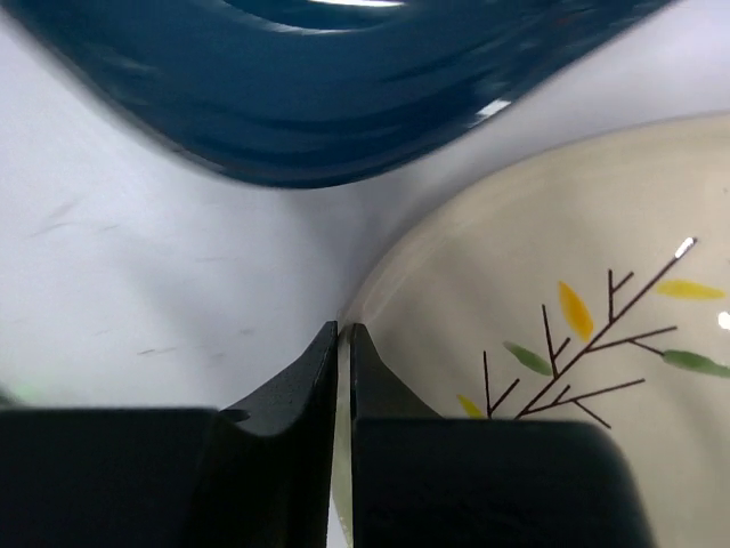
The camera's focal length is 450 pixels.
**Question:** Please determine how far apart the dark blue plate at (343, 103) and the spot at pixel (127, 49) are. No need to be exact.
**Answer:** approximately 55 mm

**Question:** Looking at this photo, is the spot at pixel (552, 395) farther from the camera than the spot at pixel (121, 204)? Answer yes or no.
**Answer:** yes

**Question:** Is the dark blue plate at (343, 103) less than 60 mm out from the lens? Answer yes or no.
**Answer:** no

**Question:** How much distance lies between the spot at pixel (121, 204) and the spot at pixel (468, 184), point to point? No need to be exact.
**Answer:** approximately 103 mm

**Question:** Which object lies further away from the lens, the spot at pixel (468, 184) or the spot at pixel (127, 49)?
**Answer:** the spot at pixel (468, 184)

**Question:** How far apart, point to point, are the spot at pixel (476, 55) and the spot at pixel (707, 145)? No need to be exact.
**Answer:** approximately 70 mm

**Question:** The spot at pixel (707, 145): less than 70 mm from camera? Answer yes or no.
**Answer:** no

